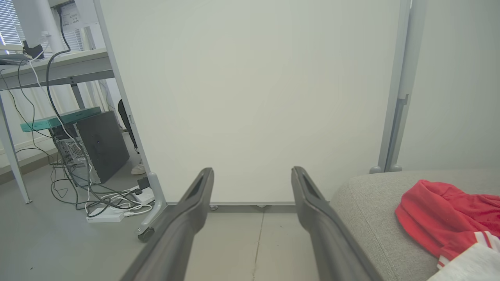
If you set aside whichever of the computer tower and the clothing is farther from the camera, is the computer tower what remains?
No.

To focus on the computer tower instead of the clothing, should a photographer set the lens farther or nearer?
Farther.

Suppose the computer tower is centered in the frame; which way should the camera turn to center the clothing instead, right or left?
Right.

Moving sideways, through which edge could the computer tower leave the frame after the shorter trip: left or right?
Left.

